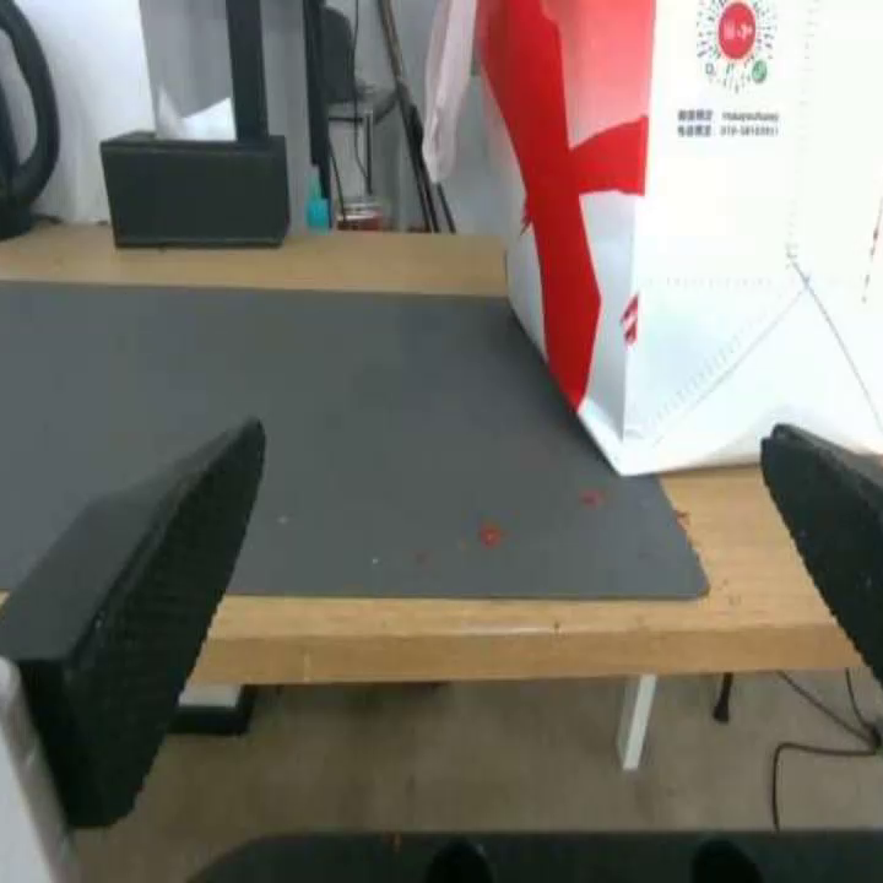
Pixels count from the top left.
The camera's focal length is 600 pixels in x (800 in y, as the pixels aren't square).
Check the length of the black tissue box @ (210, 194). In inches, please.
Around 7.9 in
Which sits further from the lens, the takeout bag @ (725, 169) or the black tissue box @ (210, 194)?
The black tissue box
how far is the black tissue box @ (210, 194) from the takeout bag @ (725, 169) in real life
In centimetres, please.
Around 59.1 cm
